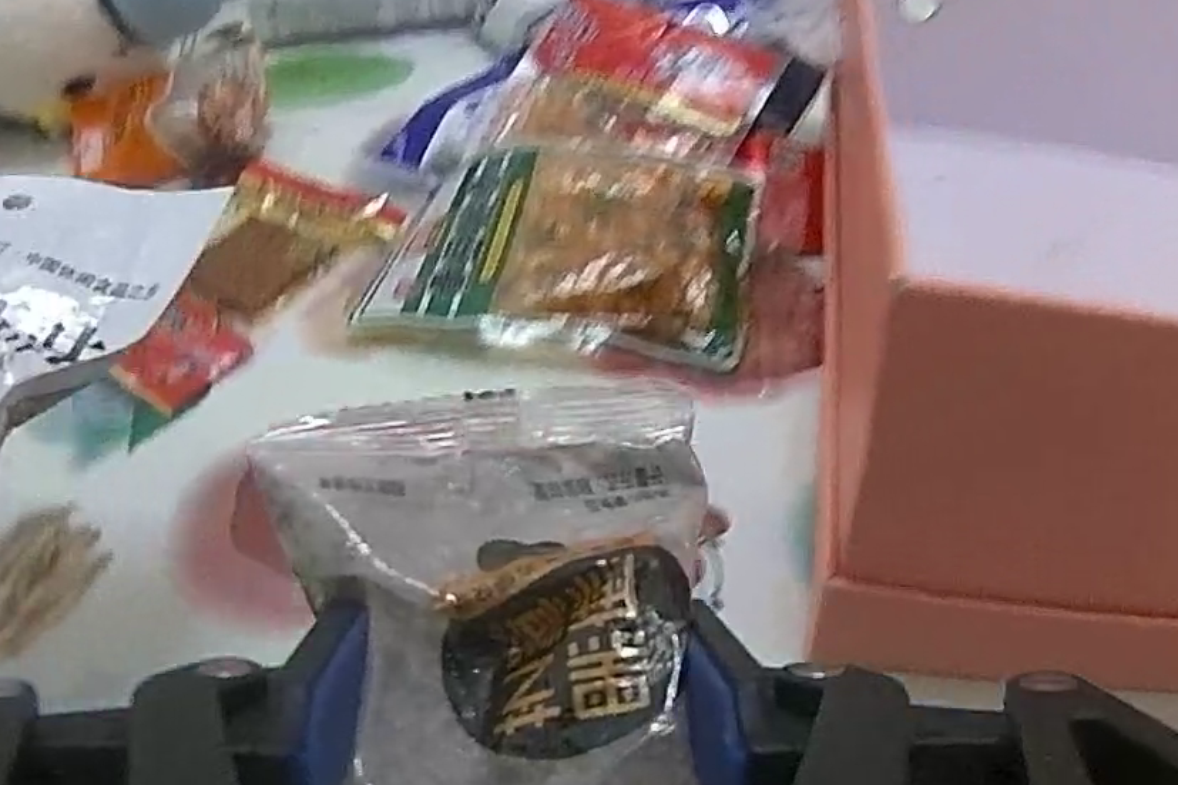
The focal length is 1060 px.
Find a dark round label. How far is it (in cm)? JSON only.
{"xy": [563, 661], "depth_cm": 13.1}
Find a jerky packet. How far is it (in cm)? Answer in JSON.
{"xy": [514, 540], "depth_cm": 14.2}
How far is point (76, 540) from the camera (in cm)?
30.9
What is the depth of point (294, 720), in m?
0.093
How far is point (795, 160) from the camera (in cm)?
43.7
